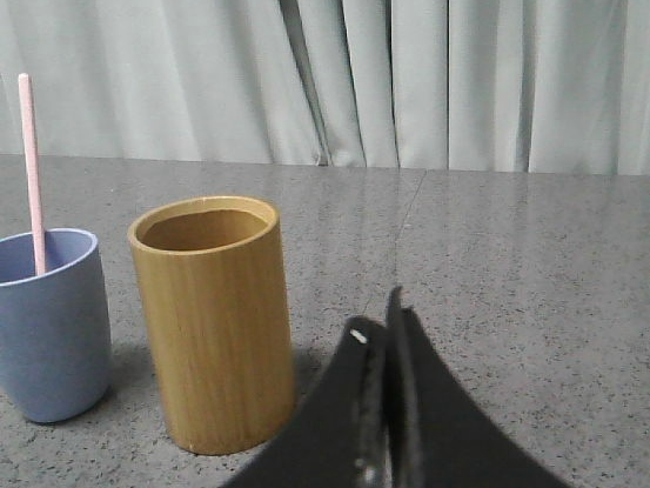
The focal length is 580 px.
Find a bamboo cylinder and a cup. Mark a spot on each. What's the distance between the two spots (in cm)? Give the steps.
Bamboo cylinder: pixel (218, 321), depth ≈ 30.5 cm
Cup: pixel (49, 326), depth ≈ 33.6 cm
Offset across the image ≈ 10.5 cm
Depth offset = 33.6 − 30.5 = 3.1 cm
Distance = √(offset across the image² + depth offset²) = √(10.5² + 3.1²) = 10.9 cm
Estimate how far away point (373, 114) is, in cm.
81.1
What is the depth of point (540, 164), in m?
0.788
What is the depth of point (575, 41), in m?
0.724
